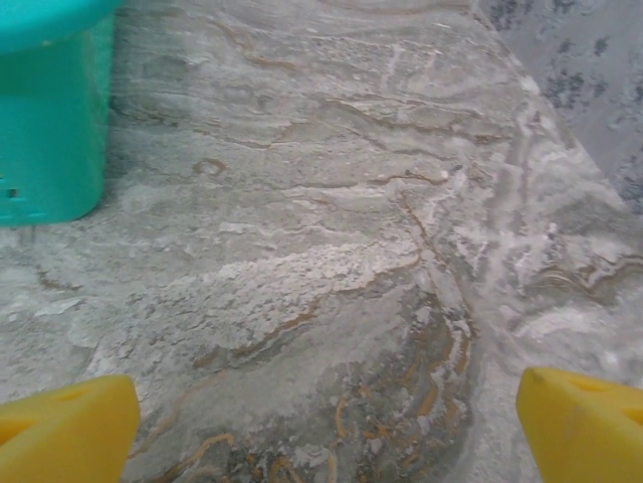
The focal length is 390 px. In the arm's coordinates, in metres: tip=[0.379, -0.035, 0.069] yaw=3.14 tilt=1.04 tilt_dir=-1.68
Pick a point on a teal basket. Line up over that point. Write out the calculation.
Teal basket: pixel (54, 40)
Where the gripper would land: (302, 427)
Offset right in the picture ~ -0.058 m
Offset up in the picture ~ 0.048 m
Picture right, in the arm's axes = (cos(yaw), sin(yaw)) = (cos(3.14), sin(3.14)) = (-1.000, 0.002)
Picture up, in the arm's axes = (-sin(yaw), cos(yaw)) = (-0.002, -1.000)
Move = offset right * picture right + offset up * picture up = -0.058 * (-1.000, 0.002) + 0.048 * (-0.002, -1.000) = (0.058, -0.048) m
New position = tip + move = (0.379, -0.035) + (0.058, -0.048) = (0.437, -0.083) m
Length of the move = sqrt(0.058**2 + (-0.048)**2) = 0.075 m
Lined up before the move (within 0.02 m)? 0.075 >= 0.02, so no
